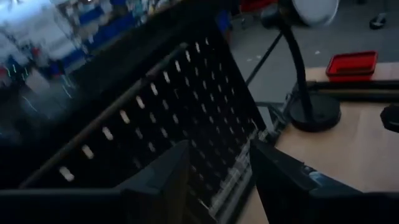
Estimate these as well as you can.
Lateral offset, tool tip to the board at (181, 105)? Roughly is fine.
4 centimeters to the left
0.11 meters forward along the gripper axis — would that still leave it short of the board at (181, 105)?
yes
